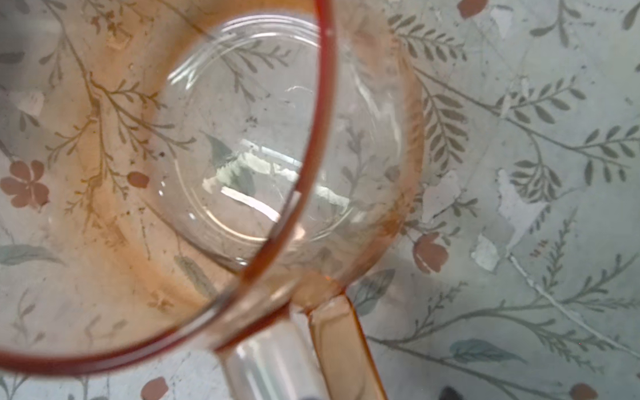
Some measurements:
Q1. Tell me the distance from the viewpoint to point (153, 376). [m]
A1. 0.150 meters

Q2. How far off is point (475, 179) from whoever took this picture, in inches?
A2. 4.8 inches

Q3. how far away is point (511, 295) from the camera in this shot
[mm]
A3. 121 millimeters

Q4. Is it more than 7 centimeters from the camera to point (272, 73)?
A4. yes

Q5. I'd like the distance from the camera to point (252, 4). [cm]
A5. 13.9 centimeters

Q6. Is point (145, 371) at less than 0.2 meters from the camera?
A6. yes

